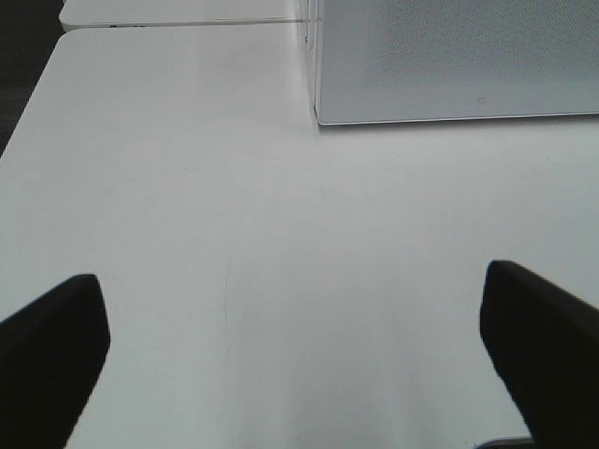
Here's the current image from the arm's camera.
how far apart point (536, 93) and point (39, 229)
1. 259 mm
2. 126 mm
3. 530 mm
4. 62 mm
3
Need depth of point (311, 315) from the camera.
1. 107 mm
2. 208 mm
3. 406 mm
3
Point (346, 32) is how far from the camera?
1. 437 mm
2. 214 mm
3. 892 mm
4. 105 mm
1
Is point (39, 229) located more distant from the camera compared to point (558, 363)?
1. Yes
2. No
1
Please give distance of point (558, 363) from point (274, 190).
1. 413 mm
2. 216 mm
1
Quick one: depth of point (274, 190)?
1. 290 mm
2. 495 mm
2
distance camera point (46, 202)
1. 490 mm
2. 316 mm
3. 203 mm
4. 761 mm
1
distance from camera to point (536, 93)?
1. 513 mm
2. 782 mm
1
